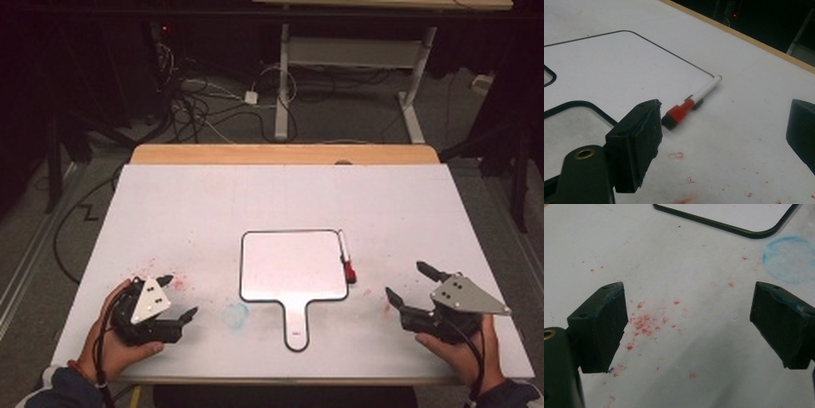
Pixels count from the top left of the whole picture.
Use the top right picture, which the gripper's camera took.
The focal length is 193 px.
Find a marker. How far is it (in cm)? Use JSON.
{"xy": [693, 103], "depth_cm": 23.3}
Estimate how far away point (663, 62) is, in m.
0.295
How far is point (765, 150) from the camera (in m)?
0.213
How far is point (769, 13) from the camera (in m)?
1.632
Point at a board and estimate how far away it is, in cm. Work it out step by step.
Position in the image: (610, 62)
Edges: (555, 76), (711, 76)
Size in the image = 711 - 555 = 156 px
Real size ~ 19.8 cm
Depth = focal length * real size / size in the image = 193 * 19.8 / 156 = 24.5 cm
